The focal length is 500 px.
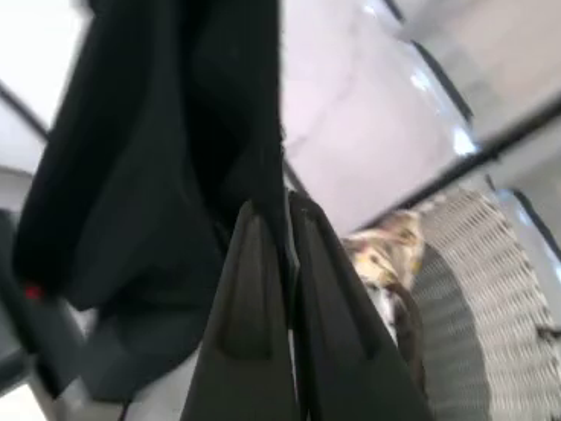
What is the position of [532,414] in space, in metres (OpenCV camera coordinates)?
(0.378, 0.307, 0.769)

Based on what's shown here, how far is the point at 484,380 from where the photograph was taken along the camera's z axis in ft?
2.887

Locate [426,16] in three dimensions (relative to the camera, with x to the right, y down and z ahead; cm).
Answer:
(43.6, -58.7, 154.8)

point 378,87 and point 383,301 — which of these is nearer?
point 383,301

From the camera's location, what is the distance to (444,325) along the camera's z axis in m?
0.970

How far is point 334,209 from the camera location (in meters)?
1.267

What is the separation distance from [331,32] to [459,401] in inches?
42.96

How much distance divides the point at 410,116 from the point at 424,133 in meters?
0.065

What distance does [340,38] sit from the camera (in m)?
1.535

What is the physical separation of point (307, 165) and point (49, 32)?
697 mm

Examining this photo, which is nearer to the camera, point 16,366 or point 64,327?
point 16,366

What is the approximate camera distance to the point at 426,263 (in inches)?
38.15

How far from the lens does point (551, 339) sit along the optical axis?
0.772 m

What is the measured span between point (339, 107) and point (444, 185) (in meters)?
0.669

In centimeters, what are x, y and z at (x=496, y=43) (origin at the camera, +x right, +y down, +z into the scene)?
(61.5, -47.8, 148.2)

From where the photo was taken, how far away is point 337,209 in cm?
127.2

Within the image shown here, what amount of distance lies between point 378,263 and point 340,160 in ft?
2.369

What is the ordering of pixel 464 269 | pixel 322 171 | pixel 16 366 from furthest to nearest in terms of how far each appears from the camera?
pixel 322 171
pixel 464 269
pixel 16 366

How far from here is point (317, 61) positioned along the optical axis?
1457mm

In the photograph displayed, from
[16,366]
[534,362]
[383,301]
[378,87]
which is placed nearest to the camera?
[16,366]

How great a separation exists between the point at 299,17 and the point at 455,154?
0.622 m

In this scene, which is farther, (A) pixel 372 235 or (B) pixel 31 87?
(B) pixel 31 87

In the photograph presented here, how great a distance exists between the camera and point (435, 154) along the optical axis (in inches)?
59.38
